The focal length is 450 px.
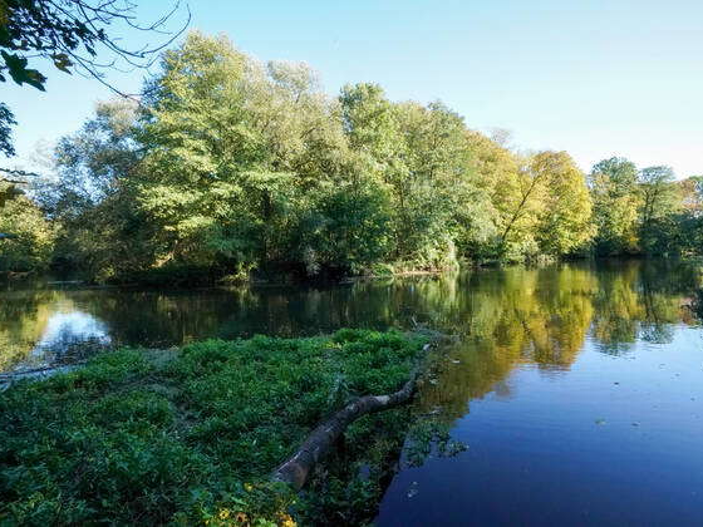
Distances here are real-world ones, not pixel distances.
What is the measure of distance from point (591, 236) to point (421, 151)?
124 feet

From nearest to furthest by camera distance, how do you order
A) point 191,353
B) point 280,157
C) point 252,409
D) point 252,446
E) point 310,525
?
1. point 310,525
2. point 252,446
3. point 252,409
4. point 191,353
5. point 280,157

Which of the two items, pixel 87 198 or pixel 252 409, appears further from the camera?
pixel 87 198

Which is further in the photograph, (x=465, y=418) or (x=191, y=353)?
(x=191, y=353)

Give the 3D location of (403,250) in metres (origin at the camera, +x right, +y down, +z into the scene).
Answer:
(5.34, -1.36, 45.72)

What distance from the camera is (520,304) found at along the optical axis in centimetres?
2370

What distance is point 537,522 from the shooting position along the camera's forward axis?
18.8ft

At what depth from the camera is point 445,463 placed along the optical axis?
7.29m

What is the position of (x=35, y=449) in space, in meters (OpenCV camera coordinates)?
(-3.60, 2.13, 5.22)

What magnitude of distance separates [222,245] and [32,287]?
22524mm

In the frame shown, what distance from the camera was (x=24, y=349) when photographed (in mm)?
16202

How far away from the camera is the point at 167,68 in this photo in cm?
3455

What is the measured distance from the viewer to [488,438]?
818 cm

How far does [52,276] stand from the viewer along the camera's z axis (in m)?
57.7

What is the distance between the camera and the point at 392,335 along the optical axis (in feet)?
46.2

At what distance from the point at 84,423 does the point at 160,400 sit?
162 centimetres

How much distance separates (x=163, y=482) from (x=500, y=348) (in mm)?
11948

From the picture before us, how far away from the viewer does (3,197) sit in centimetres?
292

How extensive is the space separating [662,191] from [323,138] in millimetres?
65540

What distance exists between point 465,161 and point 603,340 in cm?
3489

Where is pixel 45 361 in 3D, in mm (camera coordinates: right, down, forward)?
(-9392, 3027, 14051)

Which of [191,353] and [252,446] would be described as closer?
[252,446]

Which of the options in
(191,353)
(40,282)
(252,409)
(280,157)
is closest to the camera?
(252,409)
